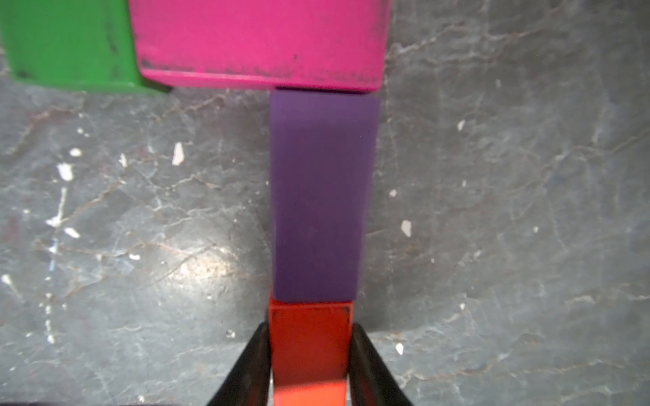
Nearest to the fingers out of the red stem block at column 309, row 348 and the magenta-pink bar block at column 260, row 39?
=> the red stem block
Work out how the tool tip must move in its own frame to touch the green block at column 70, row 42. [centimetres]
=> left: 5.6 cm, up: 9.5 cm and back: 0.2 cm
